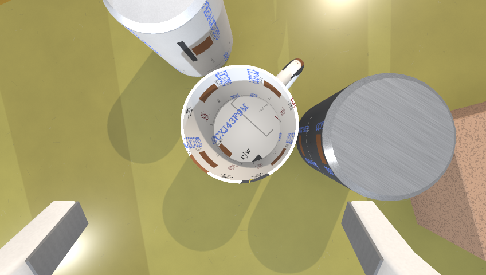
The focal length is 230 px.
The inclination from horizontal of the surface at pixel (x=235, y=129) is 0 degrees.
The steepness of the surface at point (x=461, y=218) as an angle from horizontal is 90 degrees.
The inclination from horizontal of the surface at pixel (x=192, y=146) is 90 degrees.
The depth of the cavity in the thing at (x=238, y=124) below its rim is 9.1 cm.
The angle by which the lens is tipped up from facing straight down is 4 degrees.
